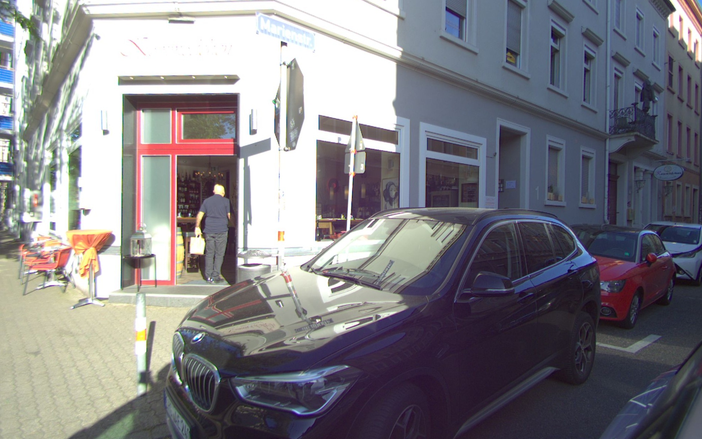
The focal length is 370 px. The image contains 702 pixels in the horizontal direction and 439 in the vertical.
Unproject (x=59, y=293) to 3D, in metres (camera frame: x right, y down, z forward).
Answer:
(-4.96, 1.20, 6.24)

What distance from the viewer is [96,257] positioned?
5991mm

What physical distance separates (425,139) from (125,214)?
592cm

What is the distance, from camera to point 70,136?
327 inches

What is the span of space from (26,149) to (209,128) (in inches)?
528

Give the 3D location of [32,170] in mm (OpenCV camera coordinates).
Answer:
(-12752, -1904, 14602)

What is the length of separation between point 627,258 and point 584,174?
9232mm

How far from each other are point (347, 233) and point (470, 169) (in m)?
6.98

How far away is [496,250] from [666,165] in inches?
804

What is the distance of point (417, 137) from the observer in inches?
314

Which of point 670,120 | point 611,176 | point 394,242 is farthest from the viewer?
point 670,120

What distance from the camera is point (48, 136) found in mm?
10560

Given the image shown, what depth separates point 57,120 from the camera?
9226 mm

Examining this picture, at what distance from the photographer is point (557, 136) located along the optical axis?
39.6ft

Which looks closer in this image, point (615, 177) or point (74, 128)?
point (74, 128)

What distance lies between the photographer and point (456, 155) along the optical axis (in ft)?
29.1

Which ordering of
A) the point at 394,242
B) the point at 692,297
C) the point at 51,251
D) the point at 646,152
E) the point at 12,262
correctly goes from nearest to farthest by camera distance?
the point at 394,242
the point at 51,251
the point at 692,297
the point at 12,262
the point at 646,152

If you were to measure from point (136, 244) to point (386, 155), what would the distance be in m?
5.12

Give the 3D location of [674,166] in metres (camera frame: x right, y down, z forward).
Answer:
(15.23, -2.39, 17.82)

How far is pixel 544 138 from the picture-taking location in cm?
1157

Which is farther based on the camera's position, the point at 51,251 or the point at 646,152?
the point at 646,152

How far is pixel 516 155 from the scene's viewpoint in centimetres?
1129

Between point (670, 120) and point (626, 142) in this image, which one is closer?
point (626, 142)
